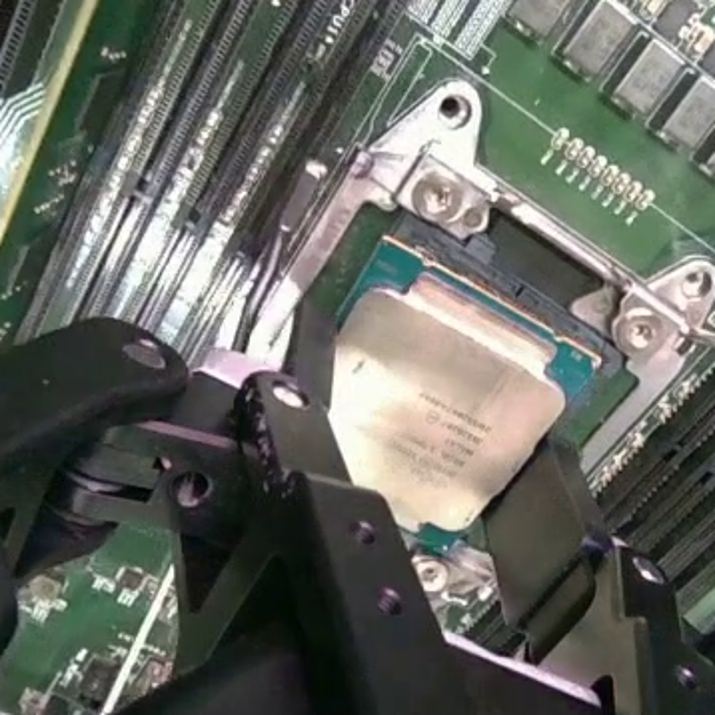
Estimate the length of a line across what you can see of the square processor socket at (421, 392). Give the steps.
Real span ≈ 4.4 cm
Edges: (340, 331), (520, 467)
Apparent span = √((520 − 340)² + (467 − 331)²) = 226 px
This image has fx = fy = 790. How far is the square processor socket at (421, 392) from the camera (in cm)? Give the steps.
Distance from the camera = focal length × real span / apparent span = 790 × 4.4 / 226 = 15.4 cm
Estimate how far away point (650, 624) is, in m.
0.11
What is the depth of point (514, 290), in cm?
14.7
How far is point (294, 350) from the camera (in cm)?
13.5
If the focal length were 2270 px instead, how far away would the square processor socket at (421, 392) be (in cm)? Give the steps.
Distance from the camera = focal length × real span / apparent span = 2270 × 4.4 / 226 = 44.2 cm
